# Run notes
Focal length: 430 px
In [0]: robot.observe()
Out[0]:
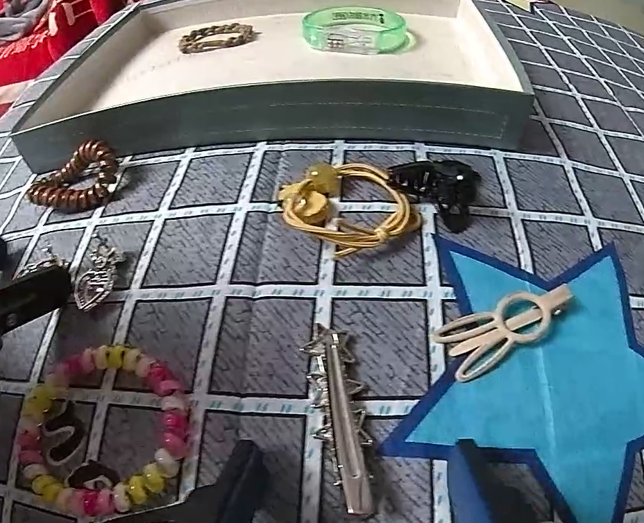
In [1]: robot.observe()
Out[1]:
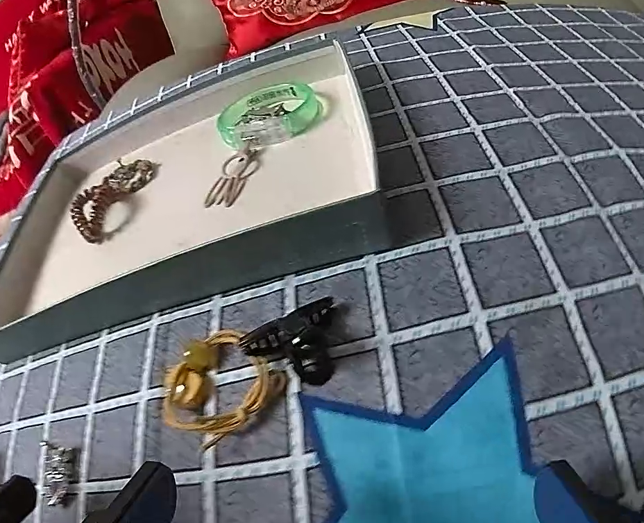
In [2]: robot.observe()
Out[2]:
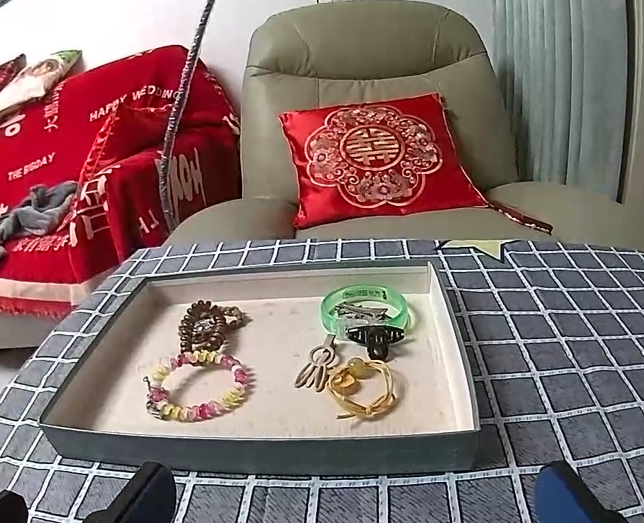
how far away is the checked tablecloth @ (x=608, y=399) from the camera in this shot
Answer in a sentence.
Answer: From the lens, the checked tablecloth @ (x=608, y=399) is about 9.7 inches away.
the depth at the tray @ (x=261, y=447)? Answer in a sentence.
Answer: The depth of the tray @ (x=261, y=447) is 8.4 inches.
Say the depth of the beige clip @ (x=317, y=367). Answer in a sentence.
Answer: In camera coordinates, the beige clip @ (x=317, y=367) has a depth of 12.0 inches.
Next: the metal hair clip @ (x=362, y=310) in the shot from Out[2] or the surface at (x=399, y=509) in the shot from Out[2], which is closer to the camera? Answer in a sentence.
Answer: Comparing the metal hair clip @ (x=362, y=310) in the shot from Out[2] with the surface at (x=399, y=509) in the shot from Out[2], the nearer to the camera is the surface at (x=399, y=509) in the shot from Out[2].
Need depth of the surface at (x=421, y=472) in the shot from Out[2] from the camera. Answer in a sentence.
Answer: The range from the camera to the surface at (x=421, y=472) in the shot from Out[2] is 8.5 inches.
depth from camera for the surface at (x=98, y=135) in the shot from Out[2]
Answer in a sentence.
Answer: The photo places the surface at (x=98, y=135) in the shot from Out[2] at a depth of 41.0 inches.
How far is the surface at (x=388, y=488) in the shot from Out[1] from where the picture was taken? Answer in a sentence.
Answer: Relative to the camera, the surface at (x=388, y=488) in the shot from Out[1] sits at a depth of 5.1 inches.
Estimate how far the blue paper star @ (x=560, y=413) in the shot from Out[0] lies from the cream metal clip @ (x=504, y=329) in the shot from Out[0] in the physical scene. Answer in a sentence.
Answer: The straight-line distance between the cream metal clip @ (x=504, y=329) in the shot from Out[0] and the blue paper star @ (x=560, y=413) in the shot from Out[0] is 1.4 inches.
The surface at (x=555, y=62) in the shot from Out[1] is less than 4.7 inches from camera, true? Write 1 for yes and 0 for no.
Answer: 0
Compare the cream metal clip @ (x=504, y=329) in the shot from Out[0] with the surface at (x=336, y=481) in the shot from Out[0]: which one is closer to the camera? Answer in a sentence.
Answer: Comparing the cream metal clip @ (x=504, y=329) in the shot from Out[0] and the surface at (x=336, y=481) in the shot from Out[0], the smaller distance from the camera belongs to the surface at (x=336, y=481) in the shot from Out[0].
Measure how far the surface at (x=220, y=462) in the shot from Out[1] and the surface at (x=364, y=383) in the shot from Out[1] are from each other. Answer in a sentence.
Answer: The surface at (x=220, y=462) in the shot from Out[1] and the surface at (x=364, y=383) in the shot from Out[1] are 2.6 inches apart.
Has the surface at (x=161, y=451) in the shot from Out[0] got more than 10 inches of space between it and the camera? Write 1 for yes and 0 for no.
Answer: 0
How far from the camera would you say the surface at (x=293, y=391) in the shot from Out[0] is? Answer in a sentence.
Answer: The distance between the lens and the surface at (x=293, y=391) in the shot from Out[0] is 5.2 inches.
